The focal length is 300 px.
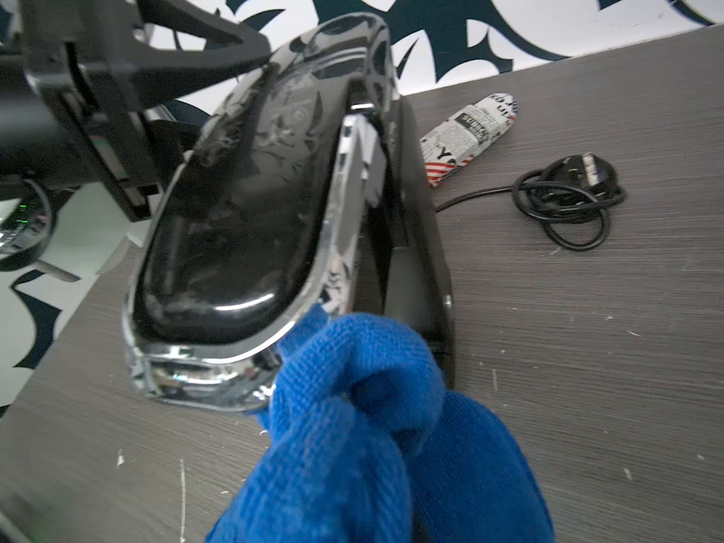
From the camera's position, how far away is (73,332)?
532 mm

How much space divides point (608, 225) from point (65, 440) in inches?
27.71

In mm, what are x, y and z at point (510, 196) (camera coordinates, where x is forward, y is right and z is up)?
(355, 167, 80)

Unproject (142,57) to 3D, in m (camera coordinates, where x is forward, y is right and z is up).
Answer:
(0.107, -0.080, 0.073)

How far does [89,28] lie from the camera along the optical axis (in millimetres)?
102

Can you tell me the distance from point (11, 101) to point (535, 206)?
0.373 m

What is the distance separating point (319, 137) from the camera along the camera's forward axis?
0.366 ft

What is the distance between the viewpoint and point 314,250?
0.311 ft

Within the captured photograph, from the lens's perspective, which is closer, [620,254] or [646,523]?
[646,523]

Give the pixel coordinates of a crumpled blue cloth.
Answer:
(373, 422)

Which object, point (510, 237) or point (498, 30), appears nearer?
point (510, 237)

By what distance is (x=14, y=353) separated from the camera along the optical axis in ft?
1.738

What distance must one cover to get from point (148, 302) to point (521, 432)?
264 millimetres

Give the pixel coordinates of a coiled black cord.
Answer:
(567, 197)

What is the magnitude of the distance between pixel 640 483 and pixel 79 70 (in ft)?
1.173

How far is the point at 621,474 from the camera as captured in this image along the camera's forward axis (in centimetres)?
21.2

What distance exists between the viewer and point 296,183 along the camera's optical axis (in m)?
0.103

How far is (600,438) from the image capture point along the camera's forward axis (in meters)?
0.224

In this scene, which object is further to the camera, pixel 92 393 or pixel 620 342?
pixel 92 393
